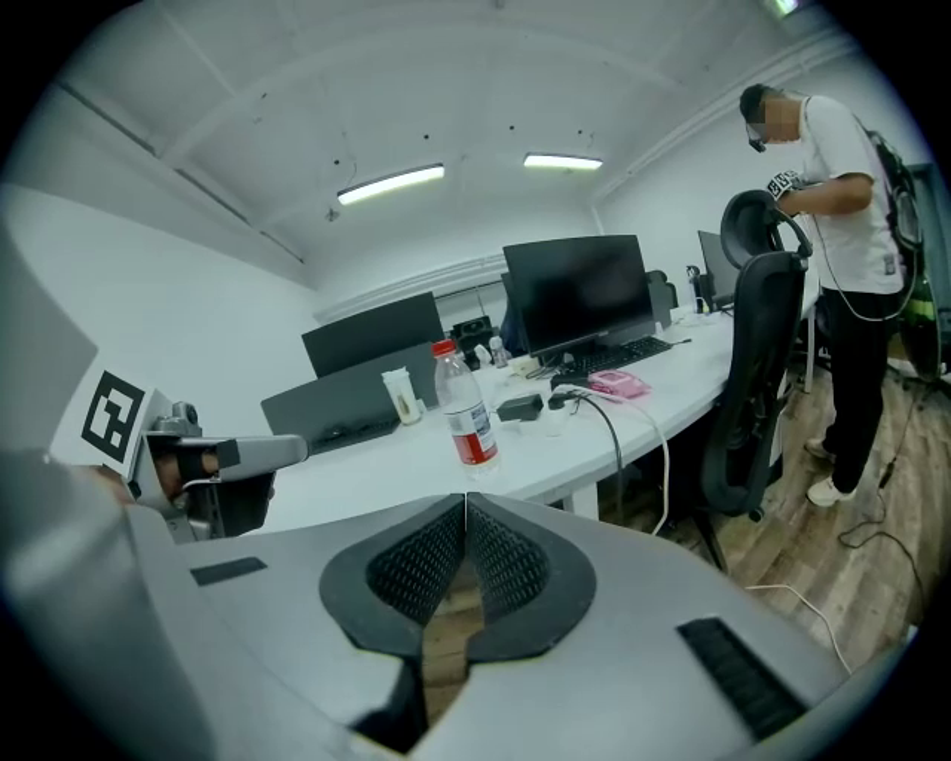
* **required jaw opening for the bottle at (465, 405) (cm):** 6.1
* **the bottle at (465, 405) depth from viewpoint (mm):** 317
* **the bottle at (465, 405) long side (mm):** 197
